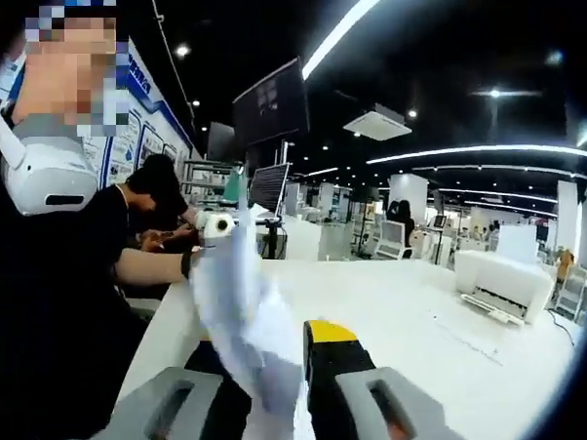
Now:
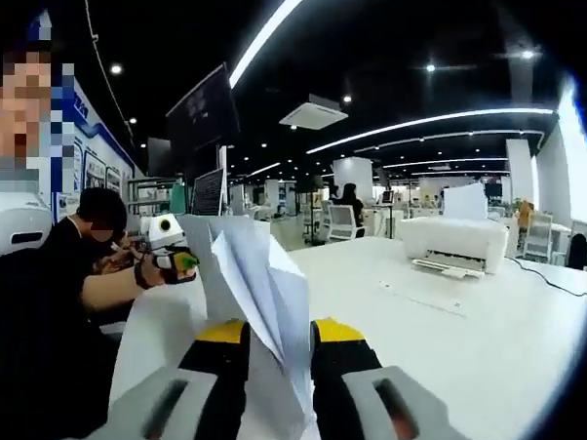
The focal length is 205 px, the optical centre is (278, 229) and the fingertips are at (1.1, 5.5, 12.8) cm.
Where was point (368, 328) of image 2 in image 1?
[402, 356]
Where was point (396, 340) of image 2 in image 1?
[434, 374]
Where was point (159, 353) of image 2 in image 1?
[177, 349]
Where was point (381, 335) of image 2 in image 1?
[419, 367]
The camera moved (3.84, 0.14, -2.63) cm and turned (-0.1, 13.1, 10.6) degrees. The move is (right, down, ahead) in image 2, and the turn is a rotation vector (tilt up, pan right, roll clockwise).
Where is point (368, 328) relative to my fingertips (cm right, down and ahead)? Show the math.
In image 1: (402, 356)
Lens distortion: too large to triangulate
Depth ~ 30.2 cm
Right of the camera ~ 15.5 cm
Down from the camera ~ 17.2 cm
From the fingertips = (right, down, depth) - fingertips = (15.5, 17.2, 30.2) - (1.1, 5.5, 12.8) = (14.4, 11.7, 17.4) cm
Between the fingers? no
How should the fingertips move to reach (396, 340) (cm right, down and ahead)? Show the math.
In image 1: (434, 374)
Lens distortion: too large to triangulate
Depth ~ 25.2 cm
Right of the camera ~ 18.7 cm
Down from the camera ~ 17.6 cm
From the fingertips = (right, down, depth) - fingertips = (18.7, 17.6, 25.2) - (1.1, 5.5, 12.8) = (17.6, 12.1, 12.4) cm
Between the fingers? no
